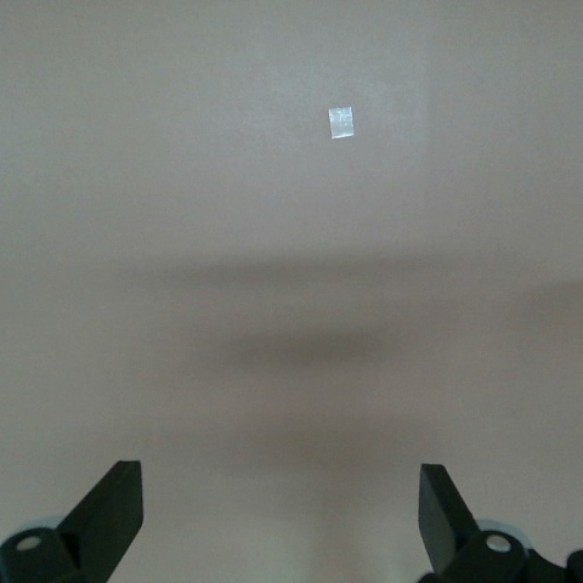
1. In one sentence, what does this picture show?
It shows two black gripper fingers in front of a smooth, nearly bare greyish surface with one small pale square on it.
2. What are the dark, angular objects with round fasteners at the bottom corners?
Gripper fingers
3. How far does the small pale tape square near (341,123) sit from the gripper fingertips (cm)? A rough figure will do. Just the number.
43
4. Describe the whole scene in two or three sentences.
A plain, greyish-beige surface with a soft sheen and blurry darker reflections fills the view. A small, pale, shiny square sits on it in the upper part, right of centre. Two black gripper fingers reach in from the bottom left and bottom right corners.
